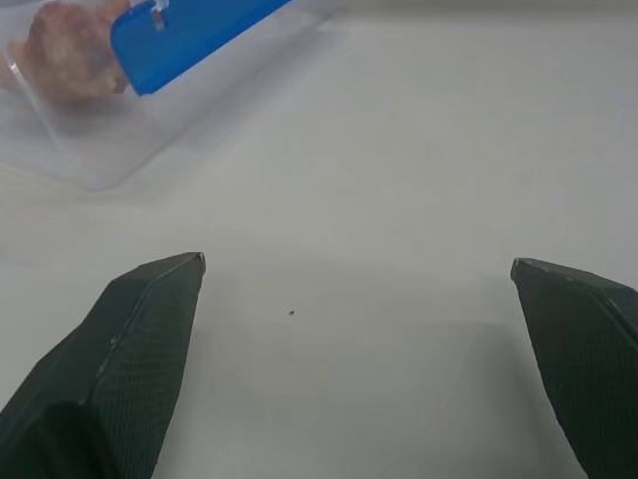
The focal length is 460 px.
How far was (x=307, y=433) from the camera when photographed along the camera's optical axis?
0.094m

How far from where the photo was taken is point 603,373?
6.8 cm

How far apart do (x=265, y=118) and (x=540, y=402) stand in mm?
144

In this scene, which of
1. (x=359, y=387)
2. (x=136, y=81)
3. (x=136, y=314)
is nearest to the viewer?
(x=136, y=314)

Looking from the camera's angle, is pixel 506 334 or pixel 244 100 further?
pixel 244 100

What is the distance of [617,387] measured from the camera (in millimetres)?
65

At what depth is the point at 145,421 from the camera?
0.069m

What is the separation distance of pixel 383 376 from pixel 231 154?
0.344ft

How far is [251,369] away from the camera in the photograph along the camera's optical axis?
0.104 metres

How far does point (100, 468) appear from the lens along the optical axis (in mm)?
61

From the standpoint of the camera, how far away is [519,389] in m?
0.097

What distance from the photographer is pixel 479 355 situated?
0.334ft

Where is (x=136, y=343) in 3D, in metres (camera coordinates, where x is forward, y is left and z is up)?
(0.067, 0.027, -0.015)

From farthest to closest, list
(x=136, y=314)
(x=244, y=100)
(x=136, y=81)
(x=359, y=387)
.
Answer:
(x=244, y=100), (x=136, y=81), (x=359, y=387), (x=136, y=314)

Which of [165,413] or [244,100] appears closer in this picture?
[165,413]

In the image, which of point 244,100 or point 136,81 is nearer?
point 136,81

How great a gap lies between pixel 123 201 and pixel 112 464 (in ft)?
0.375

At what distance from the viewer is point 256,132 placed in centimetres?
18.2

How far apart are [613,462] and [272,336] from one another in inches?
2.81

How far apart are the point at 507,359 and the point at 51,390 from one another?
0.088 metres

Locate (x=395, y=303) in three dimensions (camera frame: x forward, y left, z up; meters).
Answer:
(0.115, -0.019, -0.016)

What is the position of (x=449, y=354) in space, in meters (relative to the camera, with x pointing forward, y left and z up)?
(0.103, -0.030, -0.026)

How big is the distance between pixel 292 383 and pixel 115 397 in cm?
4.7
